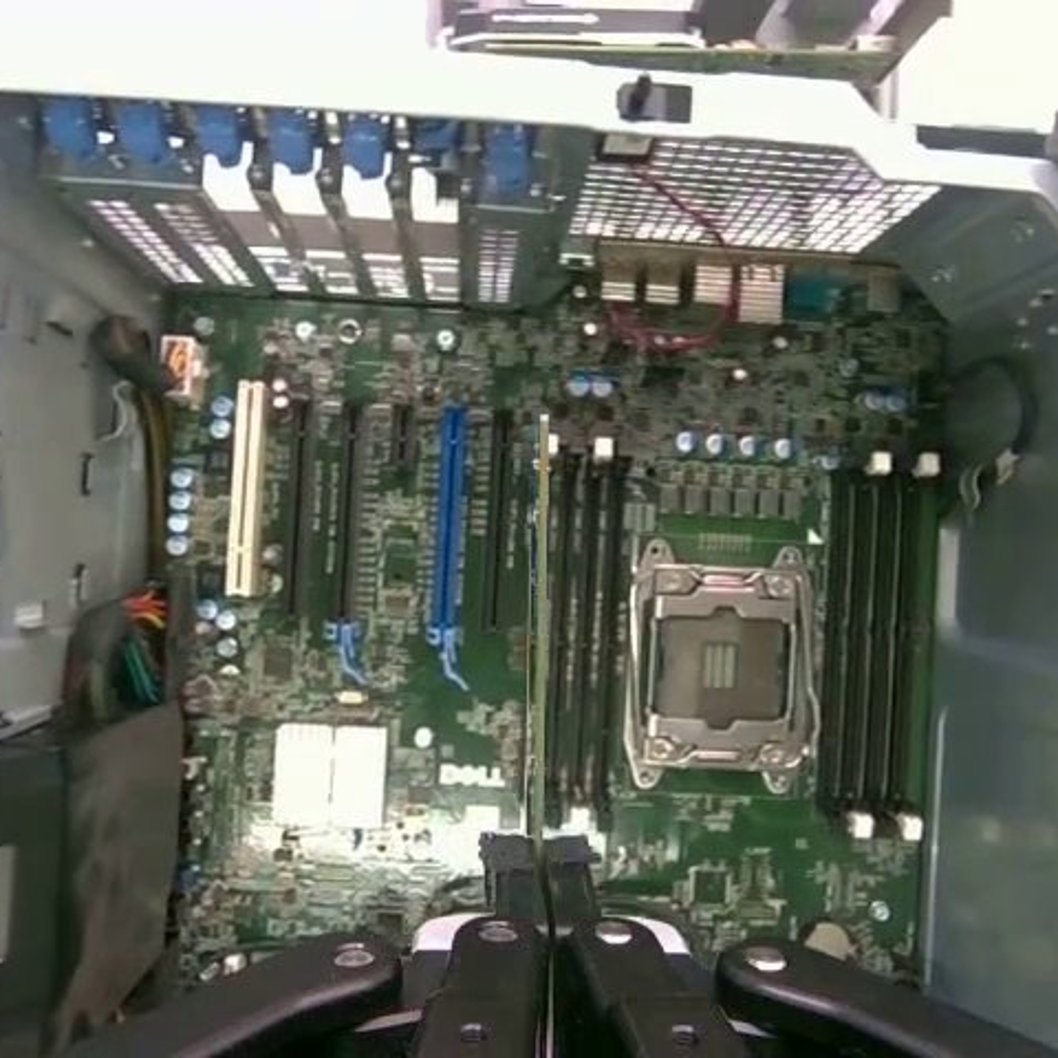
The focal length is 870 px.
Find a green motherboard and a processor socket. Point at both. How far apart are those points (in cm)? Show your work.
Green motherboard: pixel (360, 468), depth: about 35.9 cm
Processor socket: pixel (719, 633), depth: about 36.1 cm
Difference across the image: about 16.4 cm
Depth difference = 36.1 - 35.9 = 0.2 cm
Total distance = sqrt(difference across the image^2 + depth difference^2) = sqrt(16.4^2 + 0.2^2) = 16.4 cm
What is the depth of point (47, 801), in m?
0.236
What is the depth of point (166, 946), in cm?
34.1
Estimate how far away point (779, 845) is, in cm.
36.3
